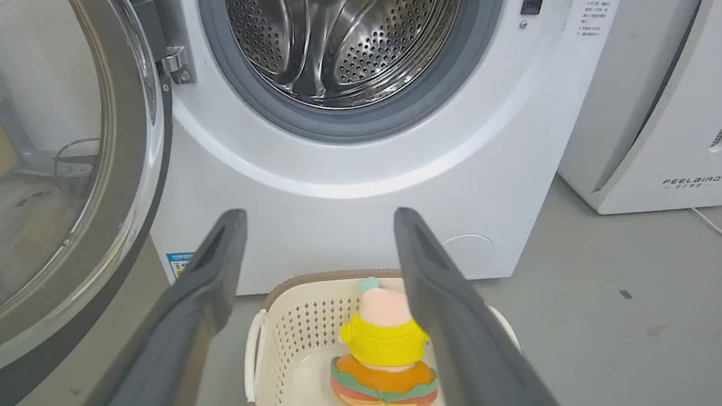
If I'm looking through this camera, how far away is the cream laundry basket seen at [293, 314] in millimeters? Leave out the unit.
530
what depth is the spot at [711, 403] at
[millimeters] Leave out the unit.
555
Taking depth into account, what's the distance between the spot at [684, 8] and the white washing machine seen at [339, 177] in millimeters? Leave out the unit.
661
